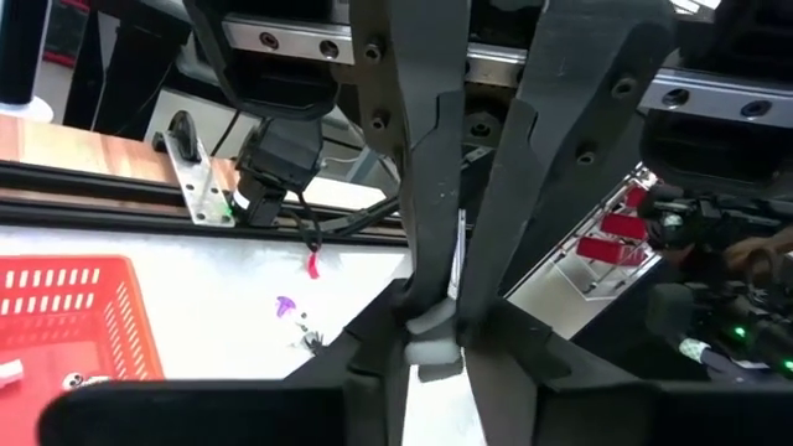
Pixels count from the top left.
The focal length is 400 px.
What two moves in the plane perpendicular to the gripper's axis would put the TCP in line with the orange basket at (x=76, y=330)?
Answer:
The gripper is lined up with the orange basket at (x=76, y=330) once it moves 270 millimetres to the left and 131 millimetres down.
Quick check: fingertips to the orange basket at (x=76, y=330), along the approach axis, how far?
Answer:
Along the tool axis, the orange basket at (x=76, y=330) sits beyond the tool tip by 173 millimetres.
